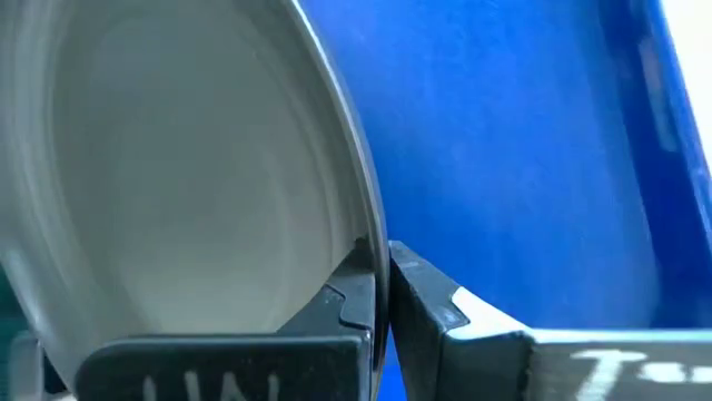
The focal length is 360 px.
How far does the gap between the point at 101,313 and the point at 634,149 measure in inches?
10.99

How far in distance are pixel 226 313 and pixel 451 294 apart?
96 millimetres

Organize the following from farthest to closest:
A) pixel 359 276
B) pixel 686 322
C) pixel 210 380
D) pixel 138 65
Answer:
pixel 686 322 > pixel 138 65 > pixel 359 276 > pixel 210 380

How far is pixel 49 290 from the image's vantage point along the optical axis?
14.2cm

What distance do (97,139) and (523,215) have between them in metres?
0.211

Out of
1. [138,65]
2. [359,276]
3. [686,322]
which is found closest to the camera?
[359,276]

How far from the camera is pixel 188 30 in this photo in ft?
0.365

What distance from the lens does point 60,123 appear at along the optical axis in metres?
0.134

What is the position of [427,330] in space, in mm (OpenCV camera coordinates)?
(13, 23, 64)

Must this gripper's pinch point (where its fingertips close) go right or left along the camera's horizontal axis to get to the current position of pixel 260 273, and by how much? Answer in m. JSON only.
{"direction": "left", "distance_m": 0.044}

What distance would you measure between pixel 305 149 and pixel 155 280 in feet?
0.267

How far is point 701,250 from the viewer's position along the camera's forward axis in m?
0.186

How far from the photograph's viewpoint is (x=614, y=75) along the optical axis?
207mm

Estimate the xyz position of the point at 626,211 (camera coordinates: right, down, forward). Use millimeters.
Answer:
(154, 6, 201)

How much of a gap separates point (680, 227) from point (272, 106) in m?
0.219

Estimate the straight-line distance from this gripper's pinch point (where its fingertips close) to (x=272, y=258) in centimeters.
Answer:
4.3

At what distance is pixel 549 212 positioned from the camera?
0.207 m

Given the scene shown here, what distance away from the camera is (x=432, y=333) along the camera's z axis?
0.200 feet

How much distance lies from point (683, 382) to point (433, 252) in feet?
0.589

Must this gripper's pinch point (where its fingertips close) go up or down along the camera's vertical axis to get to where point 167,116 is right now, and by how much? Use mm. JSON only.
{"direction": "up", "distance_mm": 48}

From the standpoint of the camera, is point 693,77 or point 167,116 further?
point 693,77

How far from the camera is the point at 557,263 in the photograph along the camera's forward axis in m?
0.204

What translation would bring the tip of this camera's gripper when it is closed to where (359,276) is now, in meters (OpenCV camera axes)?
(-0.009, -0.002, -0.031)

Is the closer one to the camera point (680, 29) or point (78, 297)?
point (78, 297)

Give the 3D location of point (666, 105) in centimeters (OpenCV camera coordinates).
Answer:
(17.4, -5.3, 19.7)

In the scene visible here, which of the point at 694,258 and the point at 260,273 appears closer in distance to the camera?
the point at 260,273

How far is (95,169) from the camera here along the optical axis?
13.7 centimetres
